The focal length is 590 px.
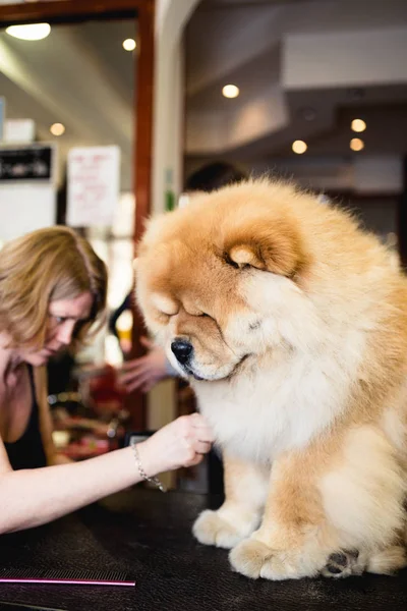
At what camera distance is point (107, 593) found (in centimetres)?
85

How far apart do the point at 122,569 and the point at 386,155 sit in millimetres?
6377

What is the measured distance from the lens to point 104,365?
3492 millimetres

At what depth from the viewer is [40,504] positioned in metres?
1.03

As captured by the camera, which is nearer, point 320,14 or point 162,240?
point 162,240

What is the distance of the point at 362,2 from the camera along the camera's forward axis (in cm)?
356

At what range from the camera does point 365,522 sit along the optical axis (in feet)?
3.01

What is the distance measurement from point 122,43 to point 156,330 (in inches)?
70.4

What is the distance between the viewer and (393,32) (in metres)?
3.88

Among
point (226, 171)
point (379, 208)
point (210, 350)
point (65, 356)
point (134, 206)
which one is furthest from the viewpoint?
point (379, 208)

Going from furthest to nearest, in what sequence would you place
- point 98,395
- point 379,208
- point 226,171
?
point 379,208 → point 98,395 → point 226,171

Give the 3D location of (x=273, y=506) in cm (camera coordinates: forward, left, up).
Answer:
(95, -11, -32)

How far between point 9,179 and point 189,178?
43.5 inches

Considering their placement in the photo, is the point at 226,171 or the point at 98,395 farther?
the point at 98,395

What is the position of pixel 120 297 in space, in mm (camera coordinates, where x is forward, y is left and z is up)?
(2748, 385, 35)

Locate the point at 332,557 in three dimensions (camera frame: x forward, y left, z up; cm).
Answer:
(92, -20, -39)

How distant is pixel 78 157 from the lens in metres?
2.52

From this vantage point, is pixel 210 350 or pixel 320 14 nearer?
pixel 210 350

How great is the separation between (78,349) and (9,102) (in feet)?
5.03

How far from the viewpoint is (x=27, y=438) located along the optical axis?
4.73 feet

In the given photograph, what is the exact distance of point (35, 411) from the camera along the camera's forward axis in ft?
4.87

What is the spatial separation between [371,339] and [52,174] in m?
1.93

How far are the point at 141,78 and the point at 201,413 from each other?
65.5 inches
